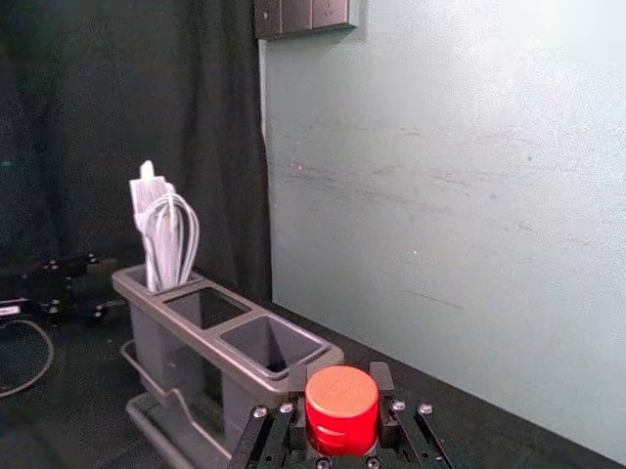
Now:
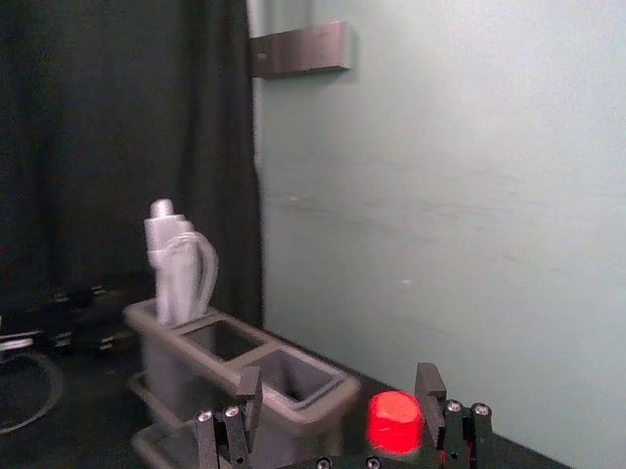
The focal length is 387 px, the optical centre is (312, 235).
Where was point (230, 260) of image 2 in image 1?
[236, 231]
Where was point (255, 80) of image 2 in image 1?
[260, 42]
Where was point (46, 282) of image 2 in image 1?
[51, 253]
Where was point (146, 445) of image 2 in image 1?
[139, 412]
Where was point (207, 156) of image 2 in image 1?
[211, 124]
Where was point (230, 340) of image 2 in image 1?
[216, 307]
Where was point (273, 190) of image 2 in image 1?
[279, 159]
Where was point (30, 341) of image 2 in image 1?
[22, 307]
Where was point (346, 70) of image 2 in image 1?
[353, 28]
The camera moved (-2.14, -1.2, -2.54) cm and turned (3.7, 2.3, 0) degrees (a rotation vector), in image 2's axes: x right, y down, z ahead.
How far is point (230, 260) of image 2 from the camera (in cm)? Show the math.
In image 1: (236, 231)
Lens distortion: small
Without the rotation = (236, 231) rotated by (-3.7, -2.3, 0) degrees = (220, 256)
Disparity in x = 220 - 230 = -10 px
Pixels from centre = 220 - 312 = -92 px
Depth = (focal length * move right - pixels from centre * move ahead) / disparity = (387 * (-2.14) - (-92) * (-2.54)) / (-10) = (-828.18 - 233.68) / (-10) = -1061.86 / (-10) = 106.2 cm
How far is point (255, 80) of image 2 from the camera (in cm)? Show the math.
In image 1: (260, 42)
Lens distortion: small
Without the rotation = (260, 42) rotated by (-3.7, -2.3, 0) degrees = (246, 71)
Disparity in x = 246 - 255 = -9 px, too small to triangulate
Estimated depth ~ 95.8 cm
